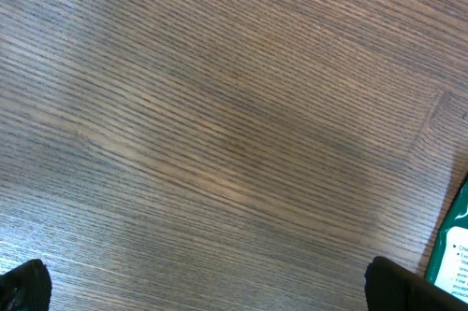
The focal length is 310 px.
the packet at (466, 270) left/right of gripper = Right.
forward gap from the gripper tips along the gripper's pointing direction to the packet at (466, 270) = 66 millimeters.
